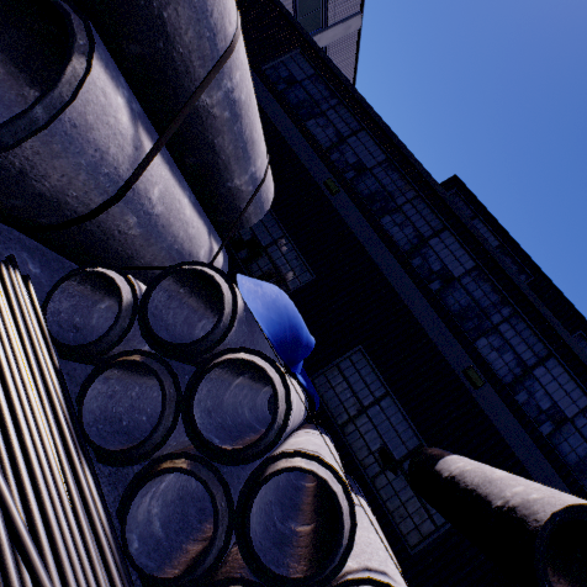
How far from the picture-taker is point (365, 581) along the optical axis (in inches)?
137

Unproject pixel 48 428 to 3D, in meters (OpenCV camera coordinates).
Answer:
(-1.86, 1.01, 3.17)

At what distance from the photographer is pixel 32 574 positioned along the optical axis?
2460 millimetres

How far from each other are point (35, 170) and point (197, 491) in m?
4.38

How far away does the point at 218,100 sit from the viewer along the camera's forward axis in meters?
5.19

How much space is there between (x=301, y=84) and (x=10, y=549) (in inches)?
498

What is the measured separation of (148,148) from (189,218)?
5.27 ft

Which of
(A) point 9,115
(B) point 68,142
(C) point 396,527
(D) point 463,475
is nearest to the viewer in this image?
(B) point 68,142

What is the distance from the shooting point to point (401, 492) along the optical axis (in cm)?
890

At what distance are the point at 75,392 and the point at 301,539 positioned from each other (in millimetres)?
2746

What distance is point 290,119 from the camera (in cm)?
1140

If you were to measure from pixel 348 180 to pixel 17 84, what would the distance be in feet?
26.3

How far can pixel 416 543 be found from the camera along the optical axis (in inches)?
341

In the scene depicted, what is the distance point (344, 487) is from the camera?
3.67 m

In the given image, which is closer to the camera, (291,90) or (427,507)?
(427,507)

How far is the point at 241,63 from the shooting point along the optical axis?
5215 mm

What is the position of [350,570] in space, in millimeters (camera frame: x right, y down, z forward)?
(499, 2353, 3653)

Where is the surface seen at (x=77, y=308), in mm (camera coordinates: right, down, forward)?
(-2497, 151, 4654)

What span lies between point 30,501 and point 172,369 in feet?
5.07

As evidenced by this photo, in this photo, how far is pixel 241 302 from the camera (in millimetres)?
4353

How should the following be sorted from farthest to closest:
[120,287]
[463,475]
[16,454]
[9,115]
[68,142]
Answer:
1. [463,475]
2. [9,115]
3. [120,287]
4. [68,142]
5. [16,454]

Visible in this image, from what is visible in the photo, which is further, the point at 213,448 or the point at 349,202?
the point at 349,202
